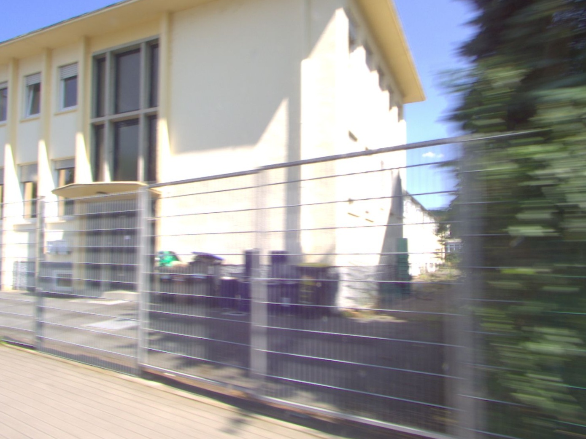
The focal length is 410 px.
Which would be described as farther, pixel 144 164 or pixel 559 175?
pixel 144 164

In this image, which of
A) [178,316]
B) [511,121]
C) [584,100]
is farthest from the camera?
[178,316]

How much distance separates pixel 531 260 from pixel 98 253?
11.5 meters

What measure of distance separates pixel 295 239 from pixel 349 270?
1.34 metres

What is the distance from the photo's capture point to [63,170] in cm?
1279

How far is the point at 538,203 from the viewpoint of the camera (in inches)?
98.3

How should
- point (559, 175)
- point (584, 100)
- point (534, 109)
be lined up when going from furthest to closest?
point (534, 109), point (584, 100), point (559, 175)

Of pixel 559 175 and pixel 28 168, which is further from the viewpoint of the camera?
pixel 28 168

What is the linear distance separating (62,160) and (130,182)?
9.31 feet

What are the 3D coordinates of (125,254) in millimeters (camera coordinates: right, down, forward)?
(-4538, 906, 11153)

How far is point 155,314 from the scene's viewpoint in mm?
8321

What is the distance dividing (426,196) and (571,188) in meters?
0.82

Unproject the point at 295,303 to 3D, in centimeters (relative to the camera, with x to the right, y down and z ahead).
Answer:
(5, 165, 831)

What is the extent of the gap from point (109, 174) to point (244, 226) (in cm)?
463

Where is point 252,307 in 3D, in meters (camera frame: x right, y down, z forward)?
(-0.83, 1.73, 8.36)

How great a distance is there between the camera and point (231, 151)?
983 centimetres

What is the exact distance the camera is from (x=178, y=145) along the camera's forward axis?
10528 millimetres

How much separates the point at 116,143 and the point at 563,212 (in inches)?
450

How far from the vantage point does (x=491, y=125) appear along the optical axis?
11.5 ft

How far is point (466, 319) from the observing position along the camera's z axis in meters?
8.15

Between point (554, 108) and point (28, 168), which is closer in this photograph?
point (554, 108)

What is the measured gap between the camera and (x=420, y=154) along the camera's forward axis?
288 cm

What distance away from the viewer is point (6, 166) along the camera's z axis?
43.1 feet
